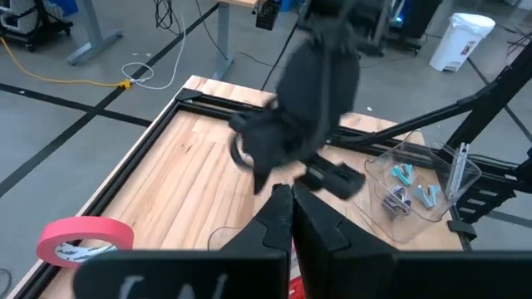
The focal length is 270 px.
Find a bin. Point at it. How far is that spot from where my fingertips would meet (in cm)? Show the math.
Where the fingertips would meet: at (293, 199), depth ≈ 11.0 cm
Bin: at (470, 28), depth ≈ 298.1 cm
Ahead = object depth − fingertip depth = 298.1 − 11.0 = 287.1 cm
Right of the fingertips ≈ 224.9 cm
Down from the fingertips ≈ -140.2 cm
Distance = √(ahead² + right² + down²) = √(287.1² + 224.9² + (-140.2)²) = 390.7 cm
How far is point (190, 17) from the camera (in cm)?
330.3
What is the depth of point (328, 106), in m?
0.23
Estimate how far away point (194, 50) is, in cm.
277.1
